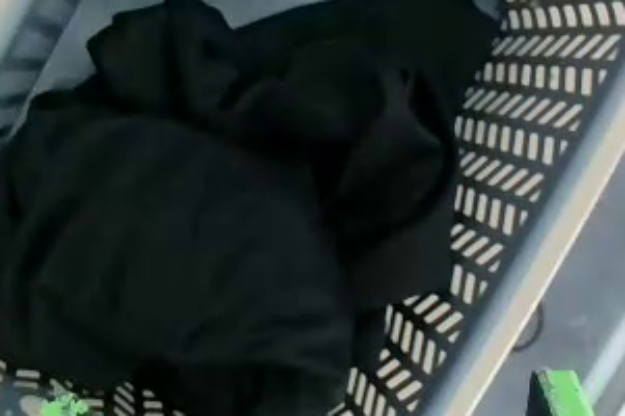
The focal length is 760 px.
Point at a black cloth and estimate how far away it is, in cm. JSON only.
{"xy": [200, 221], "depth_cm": 26.9}
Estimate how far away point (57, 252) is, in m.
0.280
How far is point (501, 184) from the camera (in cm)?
33.9
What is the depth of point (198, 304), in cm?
25.8
